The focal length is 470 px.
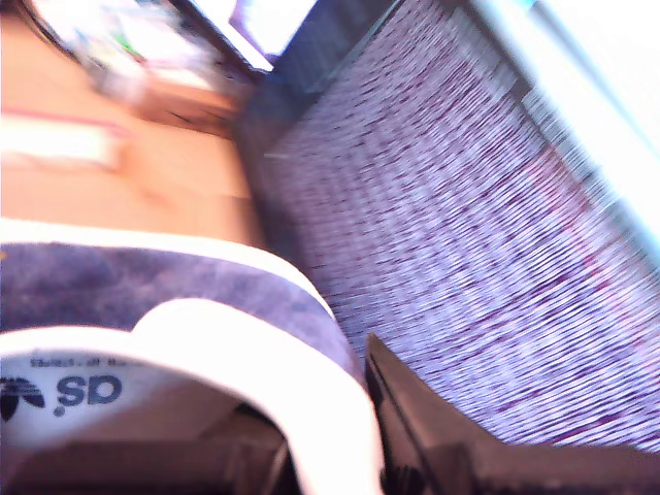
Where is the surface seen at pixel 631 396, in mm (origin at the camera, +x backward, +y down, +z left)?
(-232, 74, -146)

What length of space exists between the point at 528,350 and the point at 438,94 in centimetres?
18.0

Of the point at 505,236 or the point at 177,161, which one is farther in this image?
the point at 177,161

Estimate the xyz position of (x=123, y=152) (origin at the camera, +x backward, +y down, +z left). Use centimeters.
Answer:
(-53.4, -10.8, 24.1)

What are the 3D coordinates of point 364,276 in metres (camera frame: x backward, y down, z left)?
(-0.342, 0.022, -0.021)

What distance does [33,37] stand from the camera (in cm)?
59.1

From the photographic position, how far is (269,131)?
0.455 m

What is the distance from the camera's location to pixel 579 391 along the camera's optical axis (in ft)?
0.808

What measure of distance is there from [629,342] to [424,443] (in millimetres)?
207

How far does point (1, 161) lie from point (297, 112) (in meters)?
0.292

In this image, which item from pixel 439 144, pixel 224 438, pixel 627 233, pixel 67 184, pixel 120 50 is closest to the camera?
pixel 224 438

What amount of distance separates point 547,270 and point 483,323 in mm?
48

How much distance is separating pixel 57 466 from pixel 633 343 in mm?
257

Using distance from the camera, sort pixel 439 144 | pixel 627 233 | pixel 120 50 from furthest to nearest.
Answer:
1. pixel 120 50
2. pixel 439 144
3. pixel 627 233

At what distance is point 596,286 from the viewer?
249mm

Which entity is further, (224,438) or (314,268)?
(314,268)

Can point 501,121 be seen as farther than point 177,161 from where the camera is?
No

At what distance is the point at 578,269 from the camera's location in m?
0.256

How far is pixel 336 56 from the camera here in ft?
1.312

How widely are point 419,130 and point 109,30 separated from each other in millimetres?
458

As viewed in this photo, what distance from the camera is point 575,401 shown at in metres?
0.247

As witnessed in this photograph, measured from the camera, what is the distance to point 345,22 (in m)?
0.397

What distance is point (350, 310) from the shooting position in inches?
13.69
